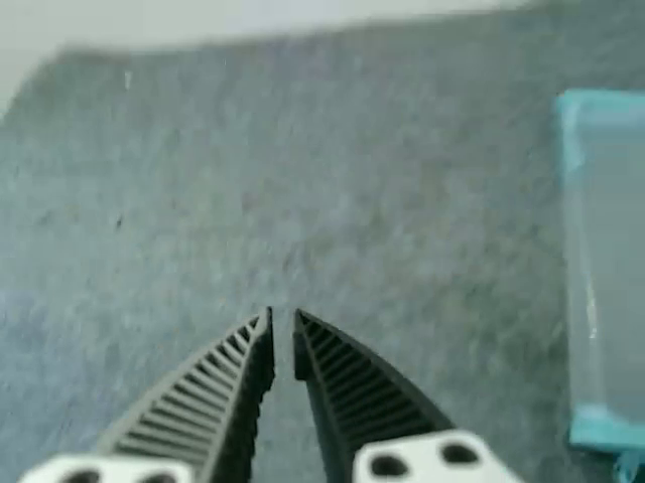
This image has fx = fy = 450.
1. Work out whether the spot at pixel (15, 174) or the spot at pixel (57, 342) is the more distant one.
the spot at pixel (15, 174)
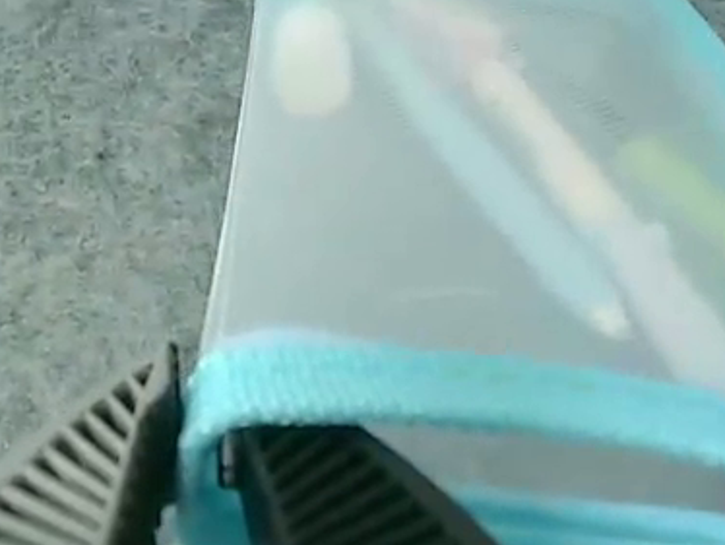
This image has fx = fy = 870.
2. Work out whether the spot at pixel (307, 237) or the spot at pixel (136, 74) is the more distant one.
the spot at pixel (136, 74)
